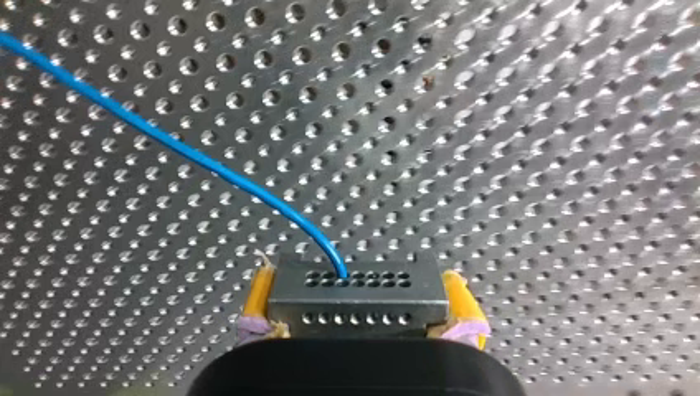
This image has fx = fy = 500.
**Question:** In three-dimensional space, how far apart are the grey connector @ x=357, y=286 and the perforated table @ x=537, y=165? Answer in a sentence.
**Answer:** That's roughly 18.5 cm.

**Question:** In three-dimensional space, how far apart are the spot at x=472, y=292 and the spot at x=421, y=207? Answer in a sentence.
**Answer:** That's roughly 7.5 cm.

**Question:** In three-dimensional space, how far apart are the spot at x=68, y=212 and the spot at x=380, y=94? Answer in a sentence.
**Answer:** That's roughly 21.2 cm.

**Question:** In three-dimensional space, how far apart are the spot at x=591, y=248 and the spot at x=413, y=307? Answer in a sentence.
**Answer:** That's roughly 22.2 cm.

**Question:** How far into the scene is the grey connector @ x=357, y=286, counting from the camera? Tell me briefly.
**Answer:** 12.3 cm or so.

